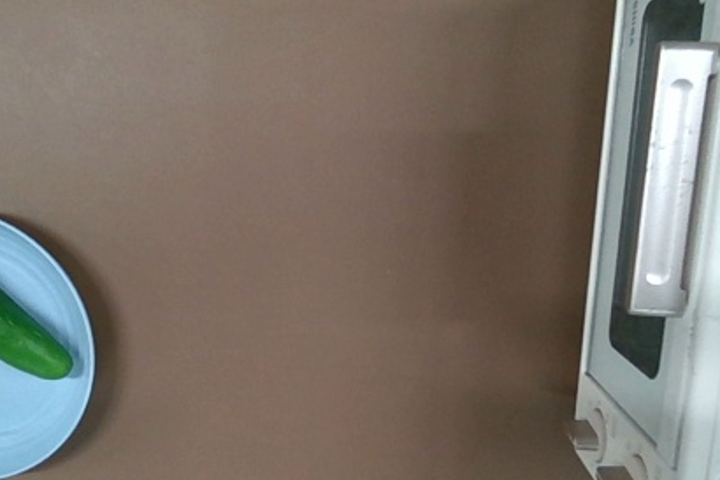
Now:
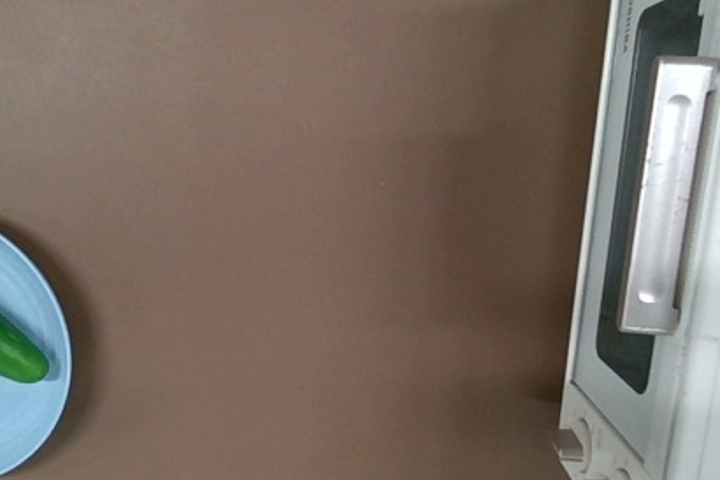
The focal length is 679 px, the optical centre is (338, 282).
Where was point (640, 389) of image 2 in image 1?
[651, 374]
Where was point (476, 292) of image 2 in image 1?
[490, 286]
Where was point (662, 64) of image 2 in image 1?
[664, 49]
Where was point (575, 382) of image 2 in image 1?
[589, 373]
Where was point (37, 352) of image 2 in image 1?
[61, 349]
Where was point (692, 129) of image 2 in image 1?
[695, 112]
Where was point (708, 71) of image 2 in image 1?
[710, 55]
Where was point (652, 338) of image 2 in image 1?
[662, 321]
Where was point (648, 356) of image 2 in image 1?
[659, 341]
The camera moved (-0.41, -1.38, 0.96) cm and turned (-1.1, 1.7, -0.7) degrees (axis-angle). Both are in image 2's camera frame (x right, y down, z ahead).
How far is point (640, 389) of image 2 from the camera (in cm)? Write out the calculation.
In image 1: (651, 374)
Lens distortion: small
With the camera's turn undone = (651, 374) rotated by (1.1, -1.7, 0.7) degrees = (625, 363)
Shift in y = 363 − 389 = -26 px
Pixels from centre = 363 − 282 = 81 px
Depth = (focal length × move down − pixels from centre × move ahead) ÷ shift = (679 × (-1.38) − 81 × 0.96) ÷ (-26) = (-937.02 − 77.76) ÷ (-26) = -1014.78 ÷ (-26) = 39.0 cm
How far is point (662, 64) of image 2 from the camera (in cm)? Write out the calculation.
In image 1: (664, 49)
Lens distortion: small
With the camera's turn undone = (664, 49) rotated by (1.1, -1.7, 0.7) degrees = (644, 42)
Shift in y = 42 − 64 = -22 px
Pixels from centre = 42 − 282 = -240 px
Depth = (focal length × move down − pixels from centre × move ahead) ÷ shift = (679 × (-1.38) − (-240) × 0.96) ÷ (-22) = (-937.02 − (-230.4)) ÷ (-22) = -706.62 ÷ (-22) = 32.1 cm
